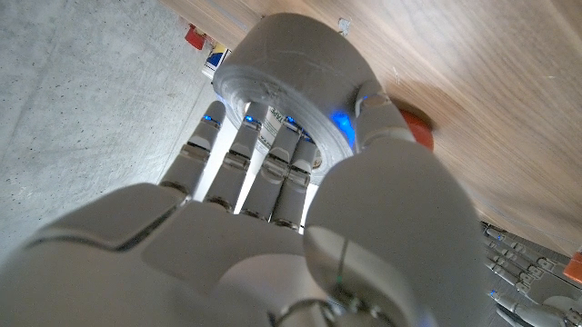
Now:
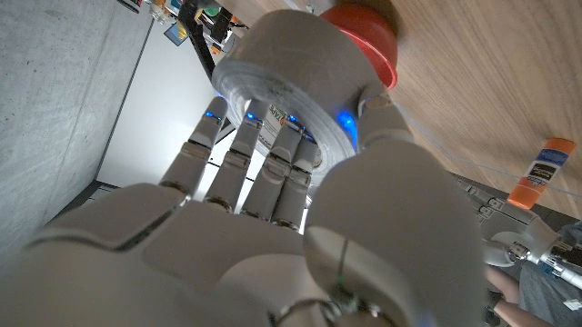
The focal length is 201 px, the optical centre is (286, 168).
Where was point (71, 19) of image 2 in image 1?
[179, 96]
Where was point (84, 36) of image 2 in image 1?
[183, 106]
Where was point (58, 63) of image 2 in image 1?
[165, 125]
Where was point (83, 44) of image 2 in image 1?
[181, 111]
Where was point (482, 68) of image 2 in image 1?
[509, 157]
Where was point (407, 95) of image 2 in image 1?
[449, 164]
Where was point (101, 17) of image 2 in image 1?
[195, 92]
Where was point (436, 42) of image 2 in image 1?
[465, 137]
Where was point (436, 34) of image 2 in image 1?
[463, 133]
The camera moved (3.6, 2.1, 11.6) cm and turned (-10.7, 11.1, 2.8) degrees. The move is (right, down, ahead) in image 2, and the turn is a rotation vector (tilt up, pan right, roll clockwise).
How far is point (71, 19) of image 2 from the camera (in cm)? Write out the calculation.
Same point in image 1: (179, 96)
Lens distortion: small, but non-square pixels can throw off triangulation
Depth by eye ≈ 87.9 cm
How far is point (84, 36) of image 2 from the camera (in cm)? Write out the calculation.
Same point in image 1: (183, 106)
Lens distortion: small, but non-square pixels can throw off triangulation
Depth by eye ≈ 100.1 cm
